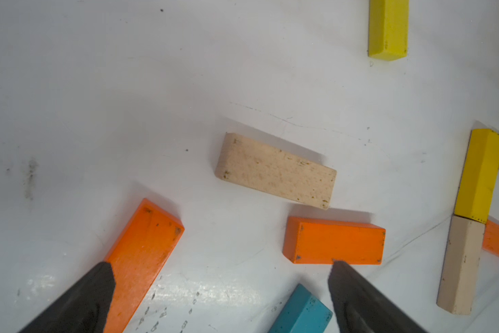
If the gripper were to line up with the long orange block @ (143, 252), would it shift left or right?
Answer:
Left
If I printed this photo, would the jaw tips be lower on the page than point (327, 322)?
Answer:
No
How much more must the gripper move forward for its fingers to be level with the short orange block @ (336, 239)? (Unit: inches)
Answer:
2.4 inches
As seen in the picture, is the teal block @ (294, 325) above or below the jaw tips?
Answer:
Below
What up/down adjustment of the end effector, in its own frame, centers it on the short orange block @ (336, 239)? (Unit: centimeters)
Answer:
4.9 centimeters down
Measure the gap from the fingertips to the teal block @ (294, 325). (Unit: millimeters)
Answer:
108 millimeters
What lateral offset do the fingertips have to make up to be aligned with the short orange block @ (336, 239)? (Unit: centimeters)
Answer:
8.6 centimeters right
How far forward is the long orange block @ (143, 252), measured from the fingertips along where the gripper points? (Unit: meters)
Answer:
0.027 meters
